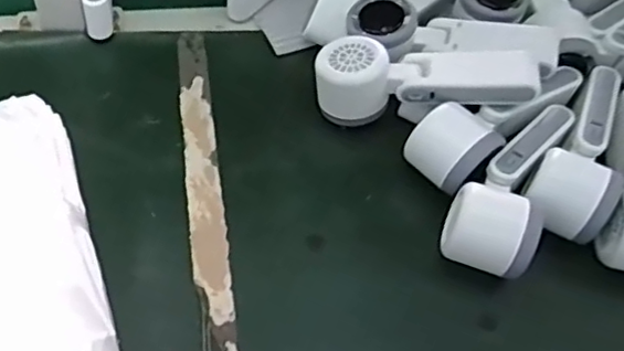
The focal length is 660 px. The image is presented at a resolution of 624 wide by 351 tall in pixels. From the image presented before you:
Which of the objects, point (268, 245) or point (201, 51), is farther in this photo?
point (201, 51)

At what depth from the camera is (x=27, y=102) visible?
1.573 ft

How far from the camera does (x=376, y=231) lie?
1.676ft

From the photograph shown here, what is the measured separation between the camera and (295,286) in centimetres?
47.6

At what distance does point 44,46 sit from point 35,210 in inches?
7.59

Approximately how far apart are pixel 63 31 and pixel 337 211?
29.9cm

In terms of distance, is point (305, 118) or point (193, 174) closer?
point (193, 174)

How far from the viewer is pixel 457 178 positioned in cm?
50.9

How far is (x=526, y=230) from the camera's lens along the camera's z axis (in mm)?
475

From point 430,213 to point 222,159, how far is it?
0.166 meters

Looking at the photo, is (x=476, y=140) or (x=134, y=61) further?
(x=134, y=61)

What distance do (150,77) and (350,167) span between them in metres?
0.191

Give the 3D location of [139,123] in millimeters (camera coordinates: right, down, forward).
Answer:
(-146, -44, 541)

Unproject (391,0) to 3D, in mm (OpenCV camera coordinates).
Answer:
(64, -149, 588)

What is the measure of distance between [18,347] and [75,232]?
92 mm

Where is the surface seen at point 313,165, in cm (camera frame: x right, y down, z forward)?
(-0.2, -0.8, 54.4)

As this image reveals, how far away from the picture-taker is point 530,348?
0.473 m

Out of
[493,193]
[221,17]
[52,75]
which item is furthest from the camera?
[221,17]

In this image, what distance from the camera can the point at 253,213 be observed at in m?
0.508

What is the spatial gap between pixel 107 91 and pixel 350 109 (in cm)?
20.8

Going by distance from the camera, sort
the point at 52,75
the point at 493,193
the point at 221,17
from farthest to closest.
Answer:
the point at 221,17 → the point at 52,75 → the point at 493,193

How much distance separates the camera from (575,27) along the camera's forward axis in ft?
1.960

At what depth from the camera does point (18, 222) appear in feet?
1.408
